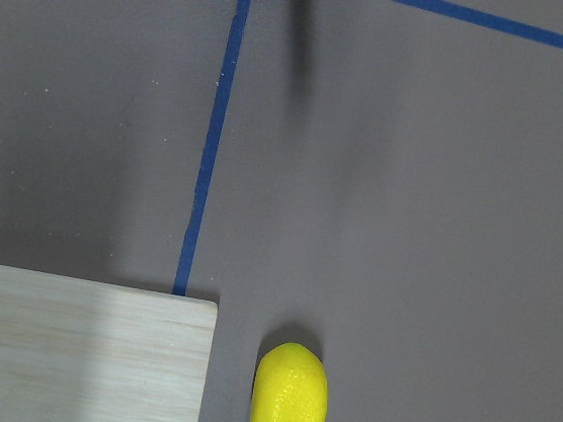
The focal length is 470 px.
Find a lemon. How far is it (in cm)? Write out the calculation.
Location: (291, 384)
Edges: (252, 398), (326, 407)
Apparent size = √((326 − 252)² + (407 − 398)²) = 75 px
Physical size ≈ 5.3 cm
Depth = focal length × physical size ÷ apparent size = 470 × 5.3 ÷ 75 = 33.2 cm
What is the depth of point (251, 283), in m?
0.357
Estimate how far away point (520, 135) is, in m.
0.362
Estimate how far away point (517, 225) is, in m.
0.368
